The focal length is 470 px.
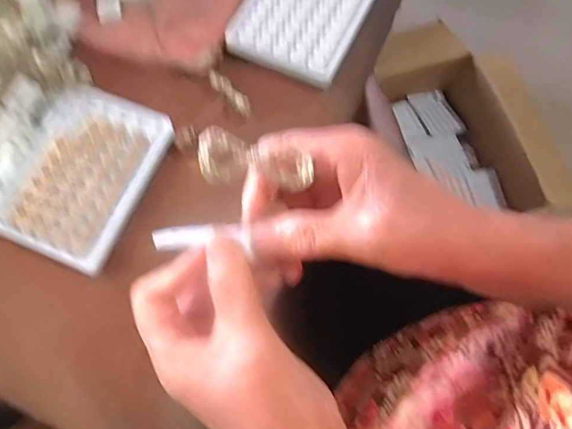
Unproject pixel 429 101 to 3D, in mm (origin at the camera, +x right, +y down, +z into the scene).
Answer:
(341, -272, 1162)

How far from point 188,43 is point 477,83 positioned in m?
0.885

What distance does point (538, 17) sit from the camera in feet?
4.497

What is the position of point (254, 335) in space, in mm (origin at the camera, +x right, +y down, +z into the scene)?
(-14, 53, 207)

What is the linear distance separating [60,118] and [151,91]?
0.077 m

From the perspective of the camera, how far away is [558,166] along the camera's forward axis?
1.063 metres

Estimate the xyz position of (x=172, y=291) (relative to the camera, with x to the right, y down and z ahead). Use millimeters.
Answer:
(-55, 37, 224)

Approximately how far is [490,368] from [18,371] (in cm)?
29.5

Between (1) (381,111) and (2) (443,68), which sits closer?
(1) (381,111)

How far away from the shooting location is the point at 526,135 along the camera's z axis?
105.0 centimetres

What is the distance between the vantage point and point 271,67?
0.391 meters

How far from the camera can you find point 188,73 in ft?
1.270

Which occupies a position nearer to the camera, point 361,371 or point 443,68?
point 361,371

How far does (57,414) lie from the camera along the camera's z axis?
295mm

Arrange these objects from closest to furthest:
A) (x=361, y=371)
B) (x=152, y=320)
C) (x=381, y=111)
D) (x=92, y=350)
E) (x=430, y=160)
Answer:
(x=152, y=320), (x=92, y=350), (x=361, y=371), (x=381, y=111), (x=430, y=160)

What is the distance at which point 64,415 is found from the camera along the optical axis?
0.295m

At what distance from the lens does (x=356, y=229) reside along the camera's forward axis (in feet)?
0.690

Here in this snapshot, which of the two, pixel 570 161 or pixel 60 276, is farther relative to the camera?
pixel 570 161

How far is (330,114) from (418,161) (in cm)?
75.7

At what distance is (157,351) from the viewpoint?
212 mm

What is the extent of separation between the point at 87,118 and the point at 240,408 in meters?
0.264

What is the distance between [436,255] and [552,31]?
1425 millimetres

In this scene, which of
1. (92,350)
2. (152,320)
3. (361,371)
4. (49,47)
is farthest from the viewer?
(361,371)
